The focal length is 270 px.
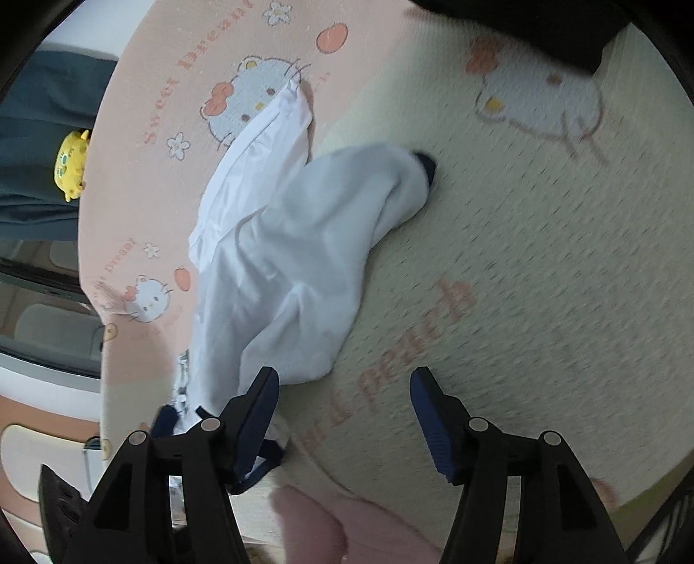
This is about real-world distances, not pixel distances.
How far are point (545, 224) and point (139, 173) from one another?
0.645 m

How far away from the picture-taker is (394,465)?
12.4cm

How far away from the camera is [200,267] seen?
0.468m

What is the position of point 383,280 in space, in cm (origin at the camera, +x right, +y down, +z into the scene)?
(2.1, -1.2, 15.0)

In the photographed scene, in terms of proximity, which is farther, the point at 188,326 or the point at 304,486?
the point at 188,326

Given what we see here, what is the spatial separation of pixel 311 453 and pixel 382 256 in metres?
0.144

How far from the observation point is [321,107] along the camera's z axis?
0.874ft

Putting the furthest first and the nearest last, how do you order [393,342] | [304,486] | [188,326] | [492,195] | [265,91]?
[188,326] > [265,91] > [304,486] > [393,342] > [492,195]

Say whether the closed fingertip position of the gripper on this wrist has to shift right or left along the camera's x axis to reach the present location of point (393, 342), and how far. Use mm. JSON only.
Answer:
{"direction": "right", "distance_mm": 24}

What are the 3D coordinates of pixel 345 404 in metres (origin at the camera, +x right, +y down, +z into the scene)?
(0.000, 0.062, 0.154)

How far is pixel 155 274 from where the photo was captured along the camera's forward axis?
1.946ft

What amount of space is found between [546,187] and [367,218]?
9.4cm

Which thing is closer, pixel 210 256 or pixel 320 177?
pixel 320 177

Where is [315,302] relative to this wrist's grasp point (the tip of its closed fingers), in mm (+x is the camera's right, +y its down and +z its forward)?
(-19, -36, 29)

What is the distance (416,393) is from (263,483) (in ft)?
0.717

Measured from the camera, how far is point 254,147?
0.339 metres

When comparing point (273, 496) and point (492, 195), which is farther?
point (273, 496)

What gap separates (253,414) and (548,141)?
0.173 meters

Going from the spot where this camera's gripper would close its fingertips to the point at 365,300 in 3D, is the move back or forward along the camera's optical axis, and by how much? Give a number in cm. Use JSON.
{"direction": "forward", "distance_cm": 2.8}

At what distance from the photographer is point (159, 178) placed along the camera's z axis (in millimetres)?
405

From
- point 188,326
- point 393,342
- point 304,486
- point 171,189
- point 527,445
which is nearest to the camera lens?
point 527,445

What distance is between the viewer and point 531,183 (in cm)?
9.1

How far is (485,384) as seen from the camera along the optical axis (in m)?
0.098

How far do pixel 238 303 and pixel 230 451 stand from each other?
0.346 ft

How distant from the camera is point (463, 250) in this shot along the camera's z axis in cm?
11.6

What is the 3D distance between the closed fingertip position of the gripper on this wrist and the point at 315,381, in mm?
55

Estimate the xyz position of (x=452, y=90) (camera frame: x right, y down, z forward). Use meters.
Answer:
(0.073, -0.145, 0.130)
